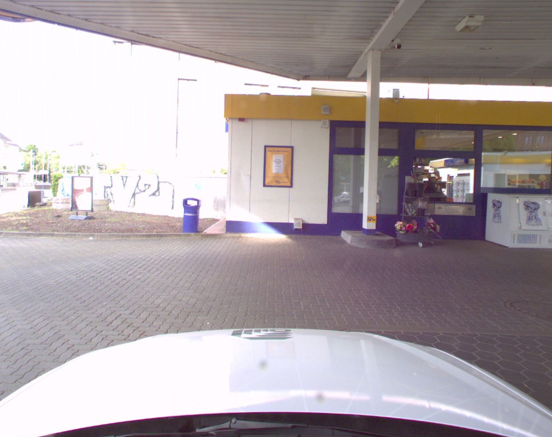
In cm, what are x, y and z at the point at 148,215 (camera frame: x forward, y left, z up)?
(1565, 561, 12)

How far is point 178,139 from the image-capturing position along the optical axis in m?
38.9

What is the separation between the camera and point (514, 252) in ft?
26.5

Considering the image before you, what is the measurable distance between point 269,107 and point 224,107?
113 centimetres

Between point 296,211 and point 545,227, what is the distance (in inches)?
221

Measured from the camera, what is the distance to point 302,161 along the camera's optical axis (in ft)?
30.5

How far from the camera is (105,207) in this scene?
18274mm

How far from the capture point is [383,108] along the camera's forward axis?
9182 mm

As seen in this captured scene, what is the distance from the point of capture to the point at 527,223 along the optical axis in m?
8.56

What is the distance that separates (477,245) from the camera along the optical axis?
8.84 meters

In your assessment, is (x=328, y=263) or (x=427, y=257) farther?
(x=427, y=257)

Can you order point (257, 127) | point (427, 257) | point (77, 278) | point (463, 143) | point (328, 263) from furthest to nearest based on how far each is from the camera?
point (463, 143) → point (257, 127) → point (427, 257) → point (328, 263) → point (77, 278)

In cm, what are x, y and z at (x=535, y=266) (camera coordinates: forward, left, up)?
(700, -471, -84)

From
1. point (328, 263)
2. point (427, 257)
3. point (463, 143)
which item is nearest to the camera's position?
point (328, 263)

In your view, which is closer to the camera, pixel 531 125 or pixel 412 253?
pixel 412 253

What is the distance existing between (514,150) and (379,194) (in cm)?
849

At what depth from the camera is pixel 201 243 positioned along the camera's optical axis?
8471mm

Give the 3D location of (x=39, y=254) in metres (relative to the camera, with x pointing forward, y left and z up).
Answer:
(7.64, 5.10, -0.76)

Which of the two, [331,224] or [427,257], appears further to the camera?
[331,224]

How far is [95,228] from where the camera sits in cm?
1030

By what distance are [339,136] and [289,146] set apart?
132cm

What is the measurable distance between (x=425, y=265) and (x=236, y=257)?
3.46 meters

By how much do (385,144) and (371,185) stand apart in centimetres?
160
